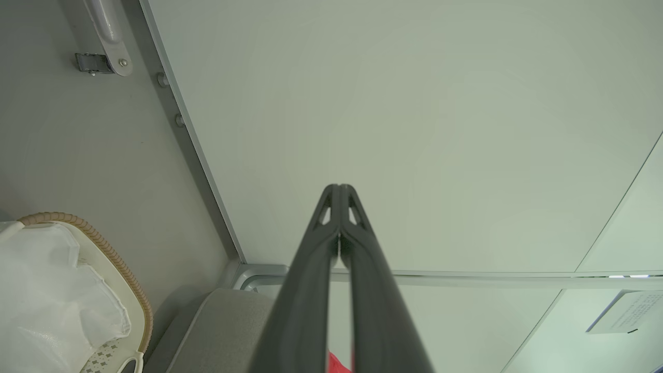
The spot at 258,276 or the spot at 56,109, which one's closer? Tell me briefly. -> Closer: the spot at 56,109
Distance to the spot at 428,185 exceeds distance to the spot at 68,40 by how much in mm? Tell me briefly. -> Estimated 234 millimeters.
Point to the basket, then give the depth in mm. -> 119,270, 361 millimeters
